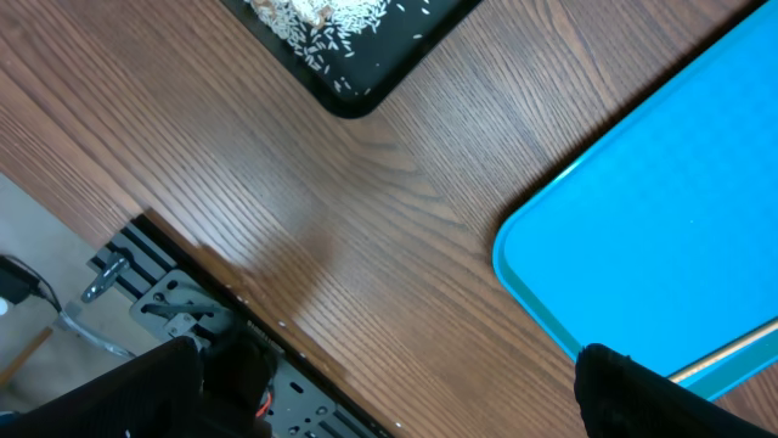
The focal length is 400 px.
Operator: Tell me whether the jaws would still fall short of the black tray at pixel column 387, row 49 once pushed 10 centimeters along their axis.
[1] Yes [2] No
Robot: 1
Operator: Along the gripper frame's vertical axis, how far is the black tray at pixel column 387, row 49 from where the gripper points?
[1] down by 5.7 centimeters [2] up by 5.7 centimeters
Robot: 2
